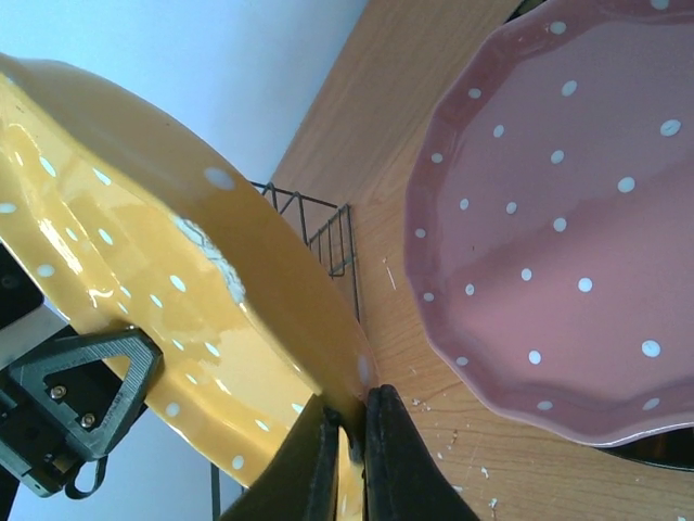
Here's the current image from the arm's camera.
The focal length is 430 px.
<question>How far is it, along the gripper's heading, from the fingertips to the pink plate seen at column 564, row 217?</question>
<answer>11.3 cm</answer>
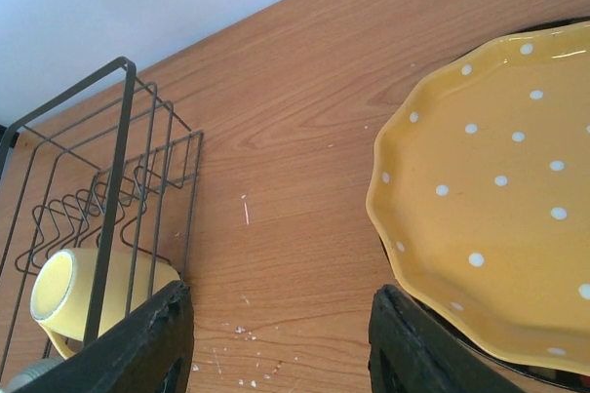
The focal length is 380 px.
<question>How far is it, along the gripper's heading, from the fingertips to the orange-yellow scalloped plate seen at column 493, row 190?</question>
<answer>11.9 cm</answer>
